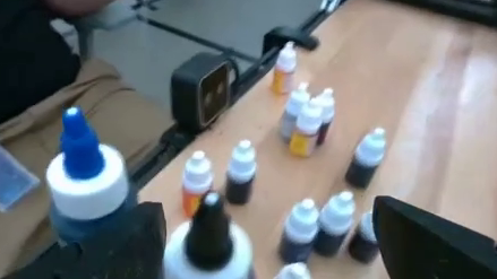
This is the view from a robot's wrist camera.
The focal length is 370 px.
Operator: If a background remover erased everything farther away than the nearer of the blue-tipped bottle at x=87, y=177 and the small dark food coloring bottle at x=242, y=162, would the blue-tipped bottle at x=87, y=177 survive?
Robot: Yes.
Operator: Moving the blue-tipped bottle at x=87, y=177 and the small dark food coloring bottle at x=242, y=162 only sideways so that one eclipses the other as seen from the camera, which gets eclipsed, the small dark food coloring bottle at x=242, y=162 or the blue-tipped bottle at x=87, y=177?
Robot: The small dark food coloring bottle.
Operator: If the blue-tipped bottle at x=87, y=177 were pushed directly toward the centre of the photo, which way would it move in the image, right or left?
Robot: Right.
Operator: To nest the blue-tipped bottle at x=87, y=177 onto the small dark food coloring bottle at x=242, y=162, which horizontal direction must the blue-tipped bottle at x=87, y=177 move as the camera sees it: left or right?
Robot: Right.
